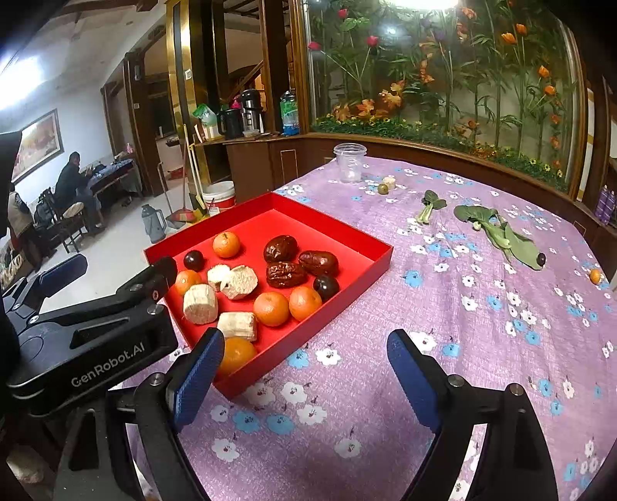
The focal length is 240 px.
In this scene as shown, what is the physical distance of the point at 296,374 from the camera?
7.33 inches

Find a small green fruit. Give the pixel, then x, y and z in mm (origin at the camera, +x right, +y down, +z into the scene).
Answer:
(383, 189), at (164, -161, 460)

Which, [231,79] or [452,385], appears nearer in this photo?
[452,385]

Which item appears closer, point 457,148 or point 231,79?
point 457,148

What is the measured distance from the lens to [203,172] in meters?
1.93

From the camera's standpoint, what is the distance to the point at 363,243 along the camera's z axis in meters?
0.29

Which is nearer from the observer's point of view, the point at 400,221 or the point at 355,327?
the point at 355,327

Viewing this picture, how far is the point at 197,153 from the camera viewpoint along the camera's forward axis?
1.80 meters

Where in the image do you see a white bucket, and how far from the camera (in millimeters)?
(219,197), 1820 millimeters

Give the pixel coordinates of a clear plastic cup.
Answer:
[349,162]

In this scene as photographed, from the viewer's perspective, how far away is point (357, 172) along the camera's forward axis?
51.6 centimetres

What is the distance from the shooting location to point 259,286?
265mm

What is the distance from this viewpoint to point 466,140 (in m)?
0.96

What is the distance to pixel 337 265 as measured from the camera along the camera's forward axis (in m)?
0.27

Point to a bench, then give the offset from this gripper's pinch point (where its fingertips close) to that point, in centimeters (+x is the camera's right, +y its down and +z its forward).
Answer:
[386, 385], offset (6.6, 6.3, 4.0)

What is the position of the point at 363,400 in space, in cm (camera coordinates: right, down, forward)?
(4.6, 10.7, 16.2)

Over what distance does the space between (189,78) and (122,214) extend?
90.34 inches

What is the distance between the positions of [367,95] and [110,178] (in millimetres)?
3428

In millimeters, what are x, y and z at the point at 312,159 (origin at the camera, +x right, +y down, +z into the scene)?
(53, -715, 1480)

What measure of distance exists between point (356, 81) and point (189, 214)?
1855mm

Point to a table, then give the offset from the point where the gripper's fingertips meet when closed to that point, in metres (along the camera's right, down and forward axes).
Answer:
[114,172], offset (-2.772, -1.400, 2.280)
